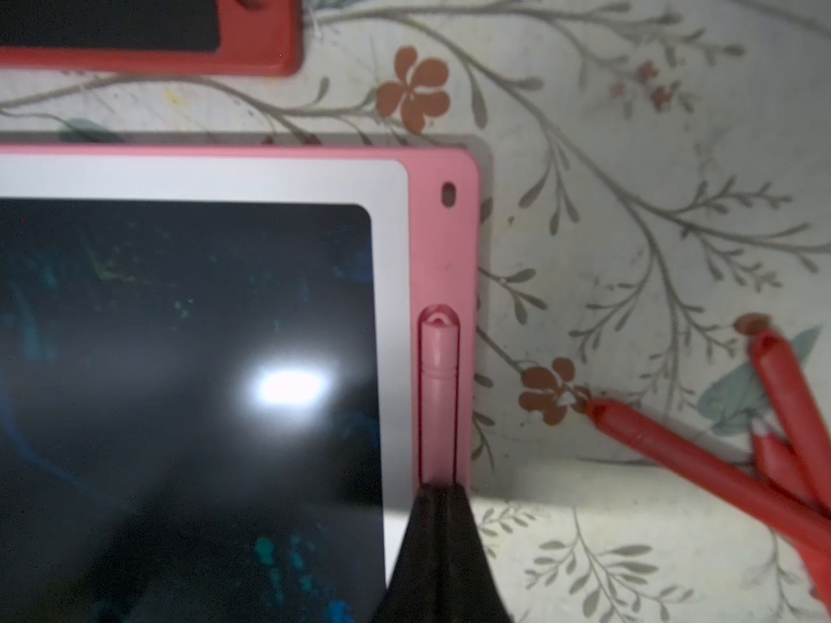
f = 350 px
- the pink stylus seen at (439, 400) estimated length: 4.6 cm
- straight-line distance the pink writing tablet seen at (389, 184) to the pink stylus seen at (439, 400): 4.9 cm
